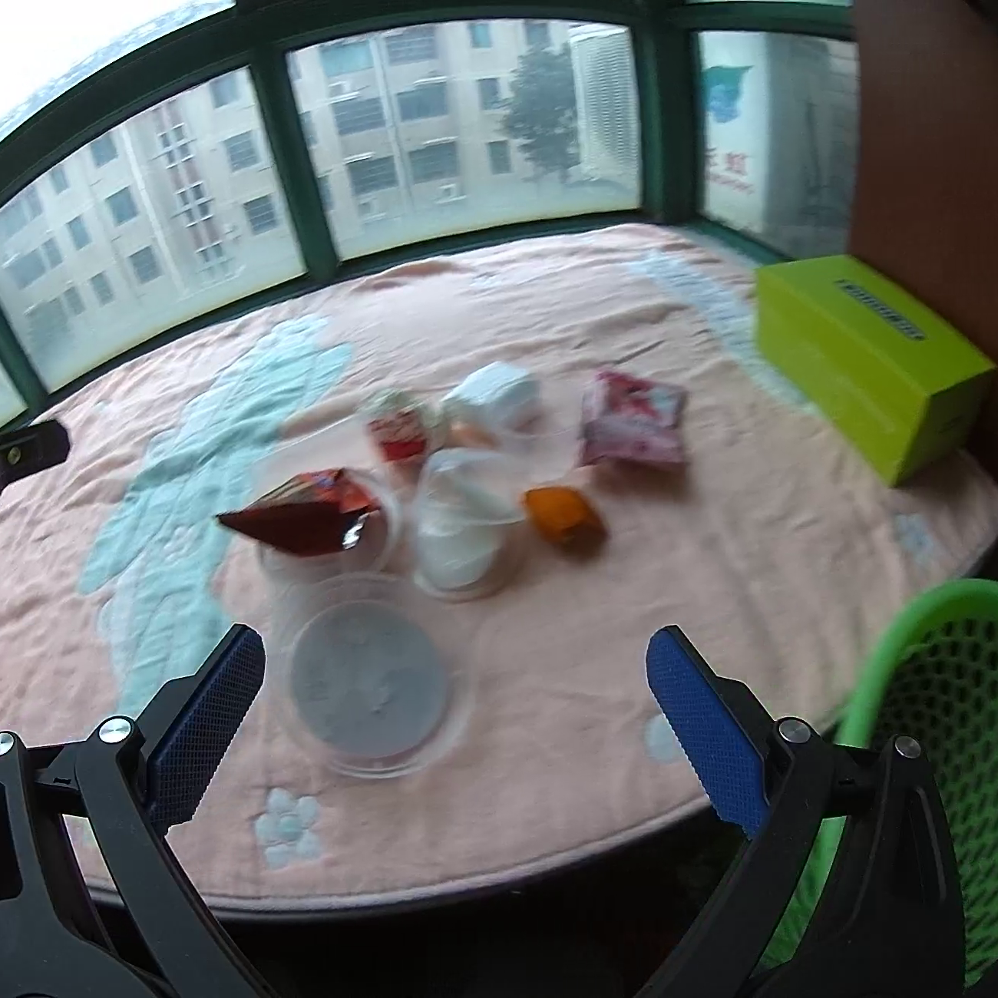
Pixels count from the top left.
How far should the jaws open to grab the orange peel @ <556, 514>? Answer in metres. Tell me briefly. Measured across, the orange peel @ <556, 514> comes to 0.034 m.
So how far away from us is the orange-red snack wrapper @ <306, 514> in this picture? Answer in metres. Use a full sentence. The orange-red snack wrapper @ <306, 514> is at a depth of 0.211 m.
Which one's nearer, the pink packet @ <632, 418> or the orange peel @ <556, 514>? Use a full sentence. From the camera's viewpoint, the closer of the pink packet @ <632, 418> and the orange peel @ <556, 514> is the orange peel.
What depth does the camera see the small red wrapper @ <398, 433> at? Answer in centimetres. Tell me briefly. The depth of the small red wrapper @ <398, 433> is 31.3 cm.
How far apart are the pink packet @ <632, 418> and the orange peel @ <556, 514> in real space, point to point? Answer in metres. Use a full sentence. The Euclidean distance from the pink packet @ <632, 418> to the orange peel @ <556, 514> measures 0.101 m.
